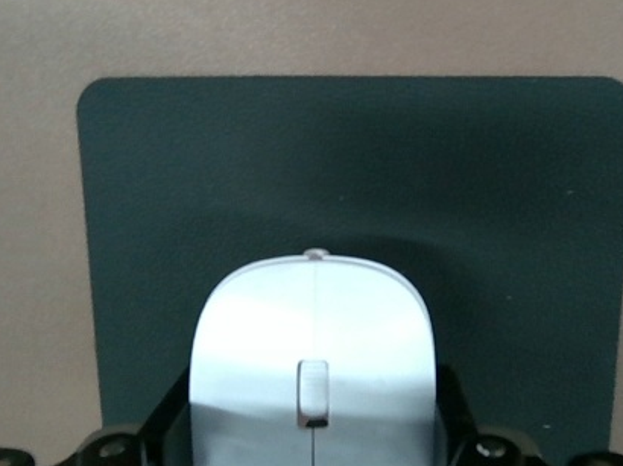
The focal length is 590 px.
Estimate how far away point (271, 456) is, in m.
0.128
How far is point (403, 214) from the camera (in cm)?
17.2
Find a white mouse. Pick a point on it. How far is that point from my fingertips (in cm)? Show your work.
Where the fingertips would meet: at (318, 415), depth: about 16.4 cm
White mouse: at (312, 369), depth: about 12.5 cm
Ahead = object depth - fingertip depth = 12.5 - 16.4 = -3.9 cm
Right of the fingertips: about 0.1 cm
Down from the fingertips: about -2.5 cm
Distance = sqrt(ahead^2 + right^2 + down^2) = sqrt((-3.9)^2 + 0.1^2 + (-2.5)^2) = 4.6 cm
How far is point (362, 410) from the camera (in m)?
0.126
